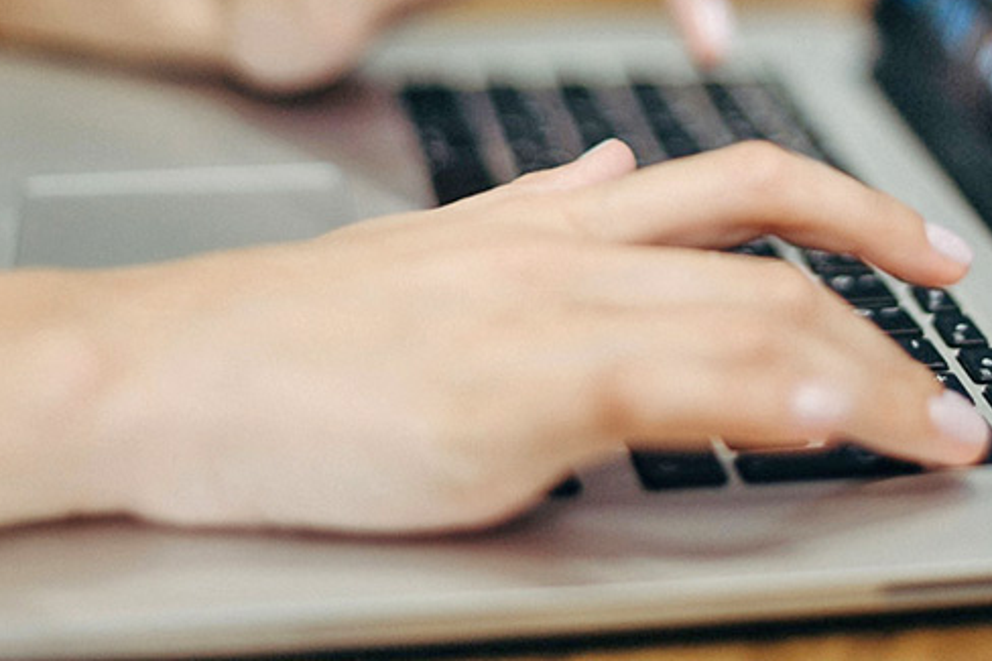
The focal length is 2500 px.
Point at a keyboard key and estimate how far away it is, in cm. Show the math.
Position in the image: (818, 466)
Edges: (734, 466), (915, 464)
Apparent size = √((915 - 734)² + (466 - 464)²) = 181 px
Real size ≈ 2.9 cm
Distance from the camera = focal length × real size / apparent size = 2500 × 2.9 / 181 = 40.1 cm
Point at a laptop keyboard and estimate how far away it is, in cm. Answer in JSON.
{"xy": [688, 129], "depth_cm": 54.8}
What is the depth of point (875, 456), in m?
0.403
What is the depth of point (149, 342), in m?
0.387
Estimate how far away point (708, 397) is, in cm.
38.2
